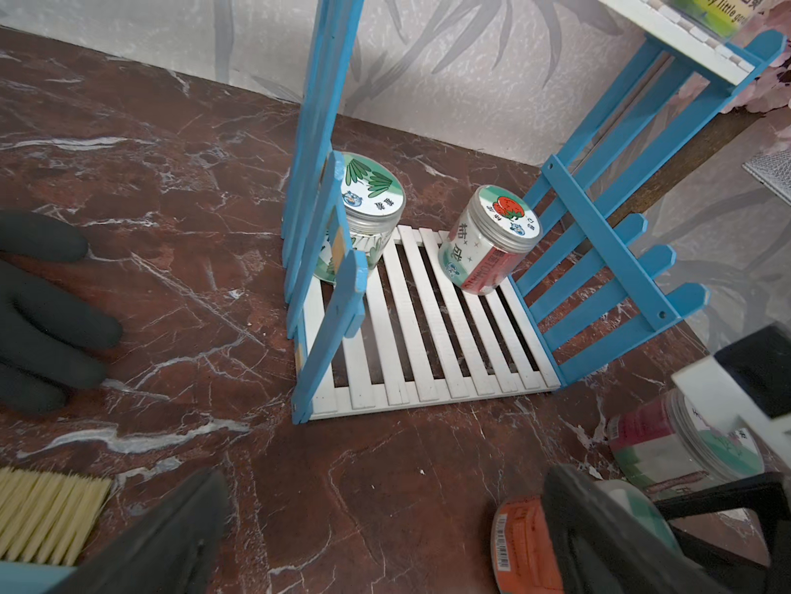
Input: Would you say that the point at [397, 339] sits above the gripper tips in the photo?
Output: Yes.
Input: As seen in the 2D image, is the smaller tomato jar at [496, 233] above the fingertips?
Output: Yes.
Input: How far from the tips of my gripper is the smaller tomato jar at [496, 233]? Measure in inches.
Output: Around 11.2 in.
